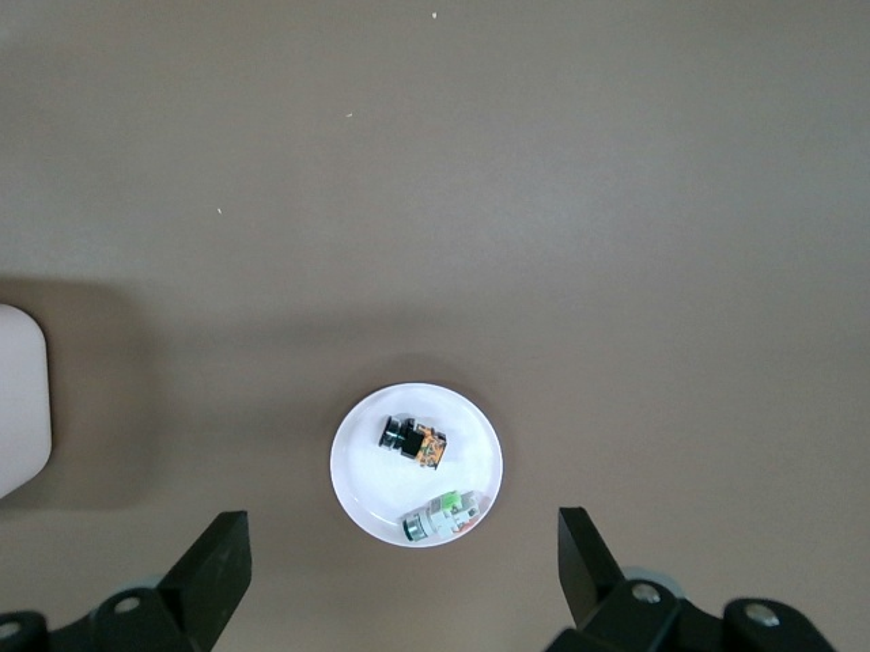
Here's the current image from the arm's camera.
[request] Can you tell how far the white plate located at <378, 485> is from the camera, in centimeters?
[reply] About 58.0 cm.
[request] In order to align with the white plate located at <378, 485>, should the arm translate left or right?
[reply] Left.
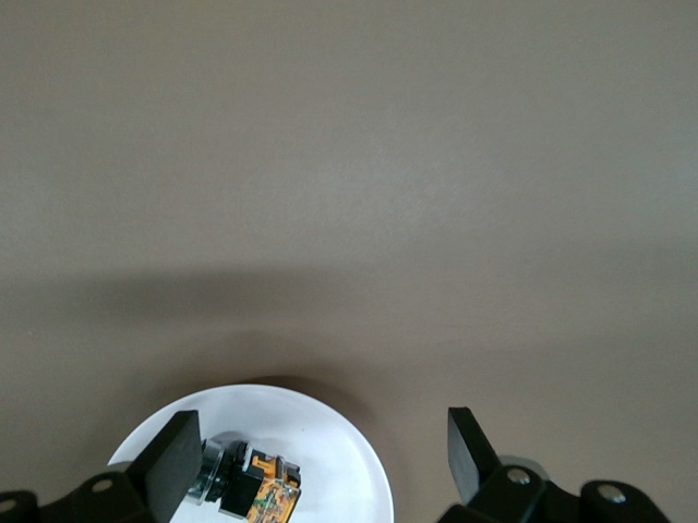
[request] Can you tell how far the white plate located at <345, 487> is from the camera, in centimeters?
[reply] About 27.9 cm.
